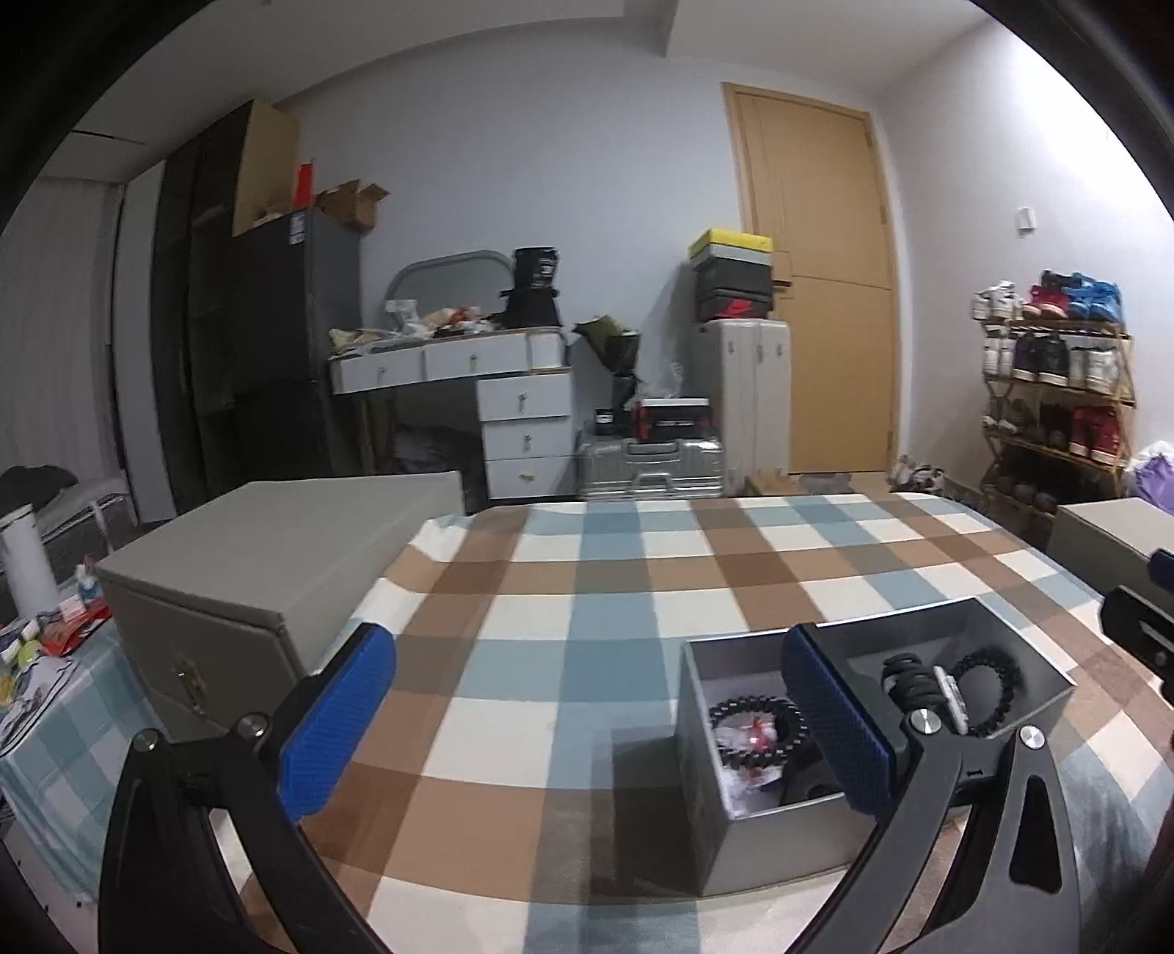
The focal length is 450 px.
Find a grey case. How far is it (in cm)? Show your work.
Location: (617, 468)
Edges: (578, 467), (723, 467)
Size in pixels = 723 − 578 = 145 px
True size ≈ 46.9 cm
Distance = focal length × true size / size in pixels = 450 × 46.9 / 145 = 145.6 cm
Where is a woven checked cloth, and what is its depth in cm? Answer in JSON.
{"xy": [507, 806], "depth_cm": 17.0}
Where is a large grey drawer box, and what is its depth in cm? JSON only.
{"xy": [230, 601], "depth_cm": 25.4}
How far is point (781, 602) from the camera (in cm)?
32.5
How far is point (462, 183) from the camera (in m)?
1.714
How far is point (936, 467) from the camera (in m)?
1.797
